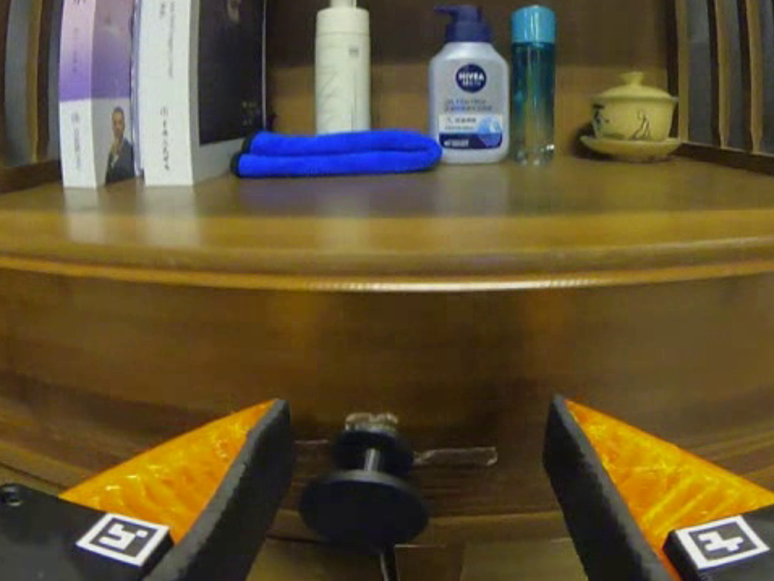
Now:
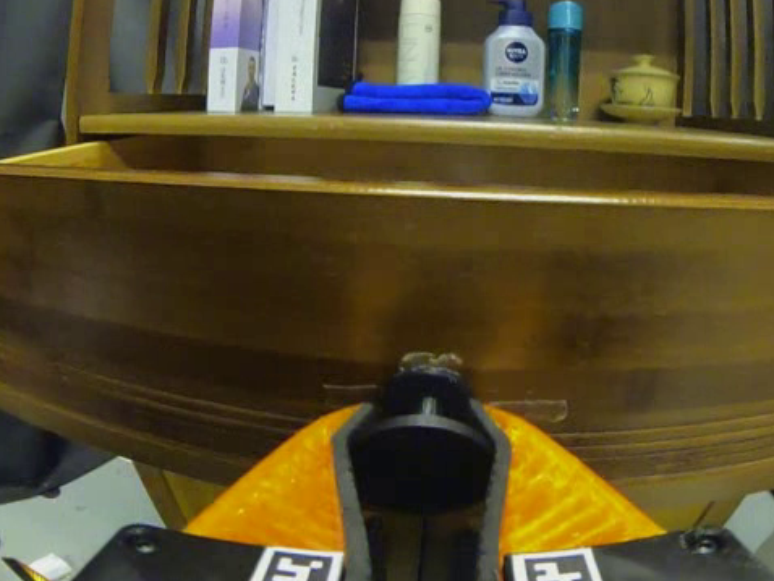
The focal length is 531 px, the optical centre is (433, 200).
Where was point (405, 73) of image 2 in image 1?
[325, 114]
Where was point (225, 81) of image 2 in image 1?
[80, 147]
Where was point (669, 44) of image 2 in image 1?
[658, 53]
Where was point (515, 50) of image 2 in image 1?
[470, 76]
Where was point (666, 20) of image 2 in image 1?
[653, 23]
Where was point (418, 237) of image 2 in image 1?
moved
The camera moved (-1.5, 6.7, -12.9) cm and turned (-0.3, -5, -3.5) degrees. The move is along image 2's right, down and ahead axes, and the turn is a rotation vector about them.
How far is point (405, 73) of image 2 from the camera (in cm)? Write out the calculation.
Match in image 1: (325, 114)
Lens distortion: too large to triangulate
Depth by eye ≈ 52.9 cm
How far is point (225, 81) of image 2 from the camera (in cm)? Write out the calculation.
Match in image 1: (80, 147)
Lens distortion: too large to triangulate
Depth by eye ≈ 43.3 cm
